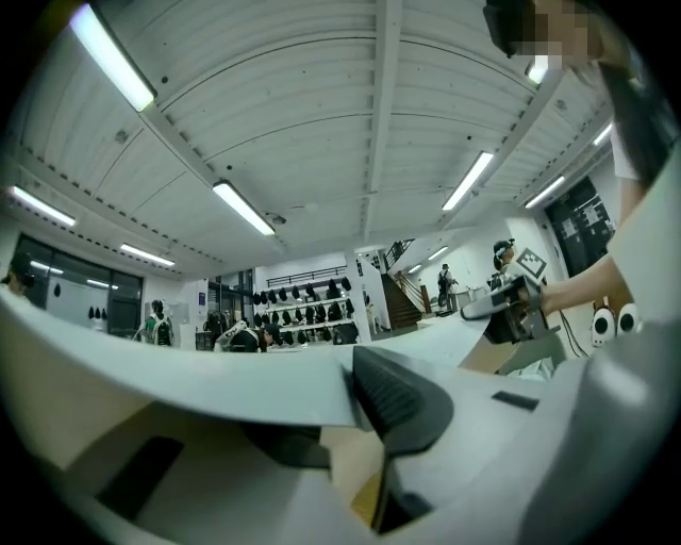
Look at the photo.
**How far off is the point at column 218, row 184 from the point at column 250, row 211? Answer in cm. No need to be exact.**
about 53 centimeters

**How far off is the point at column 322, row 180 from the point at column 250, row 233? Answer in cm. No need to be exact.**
about 185 centimeters

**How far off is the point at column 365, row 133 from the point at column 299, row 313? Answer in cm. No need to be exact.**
about 289 centimeters

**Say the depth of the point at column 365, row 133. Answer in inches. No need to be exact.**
about 55 inches

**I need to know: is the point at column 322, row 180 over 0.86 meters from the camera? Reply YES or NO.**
YES

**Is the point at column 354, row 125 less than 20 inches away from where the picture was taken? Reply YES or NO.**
NO

